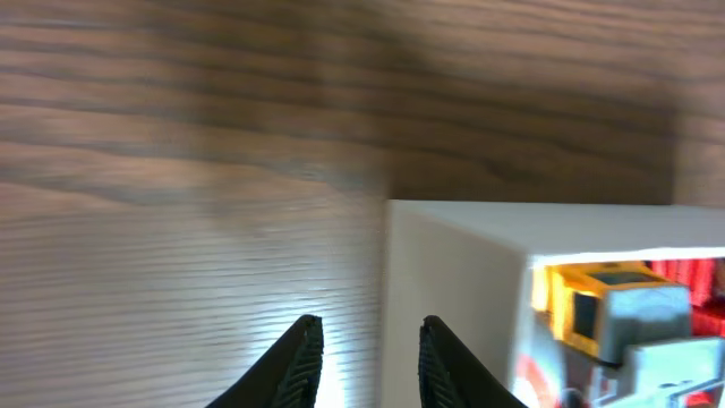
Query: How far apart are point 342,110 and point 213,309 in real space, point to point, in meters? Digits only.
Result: 0.107
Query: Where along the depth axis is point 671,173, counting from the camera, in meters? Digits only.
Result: 0.224
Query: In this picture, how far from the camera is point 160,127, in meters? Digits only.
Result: 0.150
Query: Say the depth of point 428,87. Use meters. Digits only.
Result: 0.177
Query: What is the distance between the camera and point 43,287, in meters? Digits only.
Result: 0.147
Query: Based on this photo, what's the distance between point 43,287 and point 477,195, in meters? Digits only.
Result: 0.197
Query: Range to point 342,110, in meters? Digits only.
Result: 0.168
